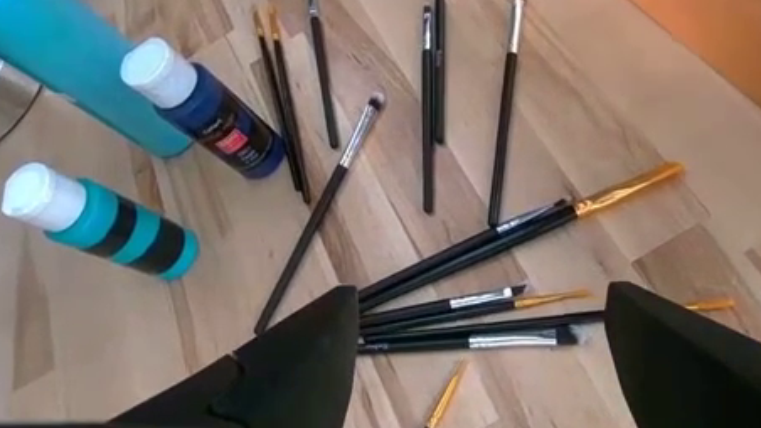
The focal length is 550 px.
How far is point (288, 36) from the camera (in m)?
0.376
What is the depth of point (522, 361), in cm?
25.3
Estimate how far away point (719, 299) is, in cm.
23.9
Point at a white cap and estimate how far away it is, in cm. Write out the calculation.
Location: (42, 192)
Opposite edges: (34, 224), (54, 170)
Size in the image = sqrt((54 - 34)^2 + (224 - 170)^2) = 58 px
Physical size: about 2.6 cm
Distance from the camera = focal length * physical size / size in the image = 550 * 2.6 / 58 = 24.7 cm
